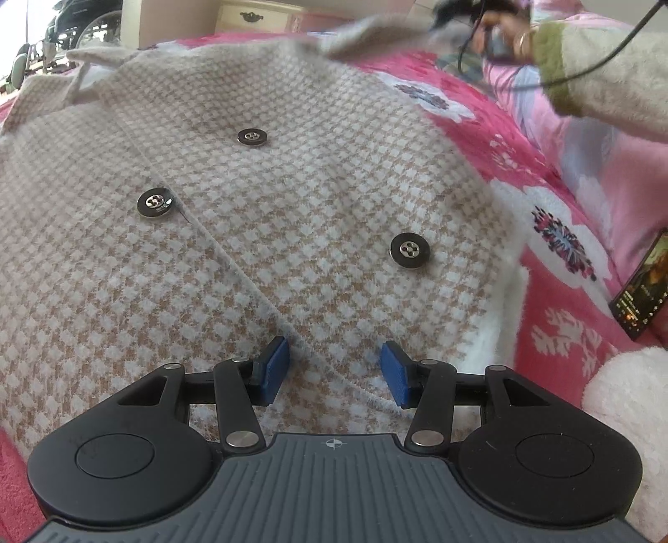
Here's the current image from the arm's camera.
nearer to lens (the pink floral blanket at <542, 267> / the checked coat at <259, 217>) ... The checked coat
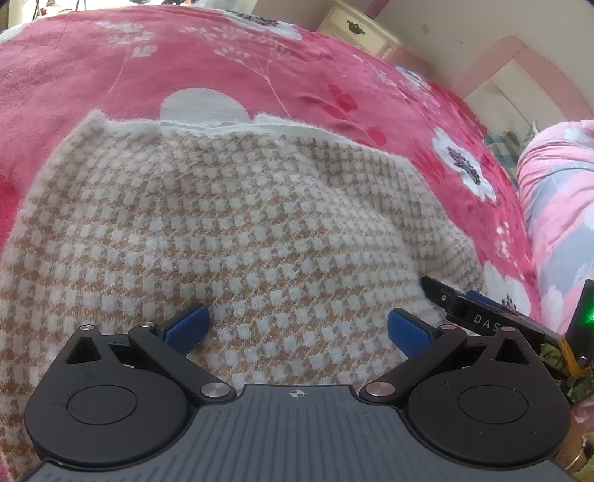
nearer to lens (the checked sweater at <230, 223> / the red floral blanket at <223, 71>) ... The checked sweater
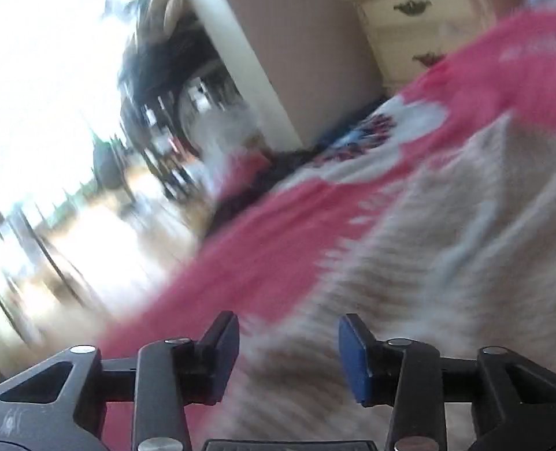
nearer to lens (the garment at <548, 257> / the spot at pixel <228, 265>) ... The garment at <548, 257>
